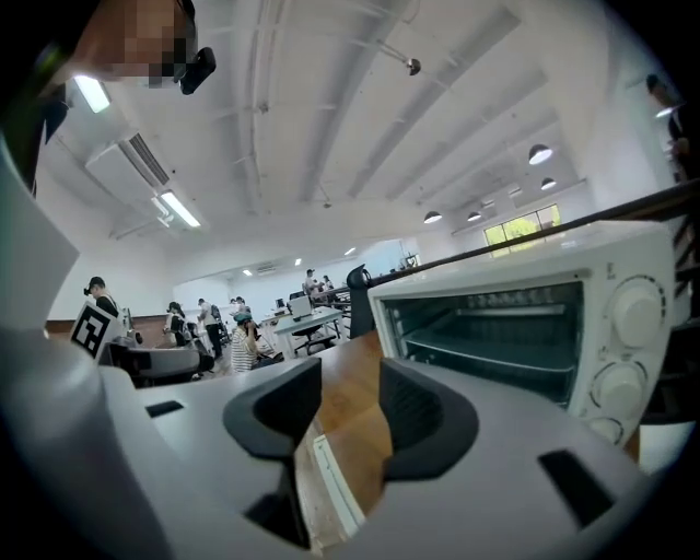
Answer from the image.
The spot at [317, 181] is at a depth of 328.0 centimeters.
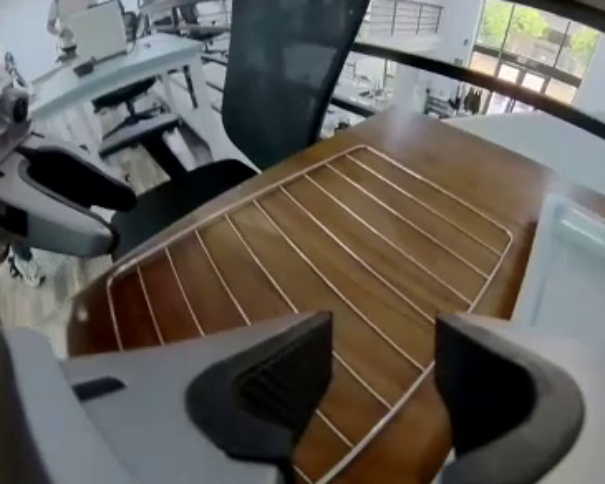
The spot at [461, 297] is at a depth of 16.2 centimeters.
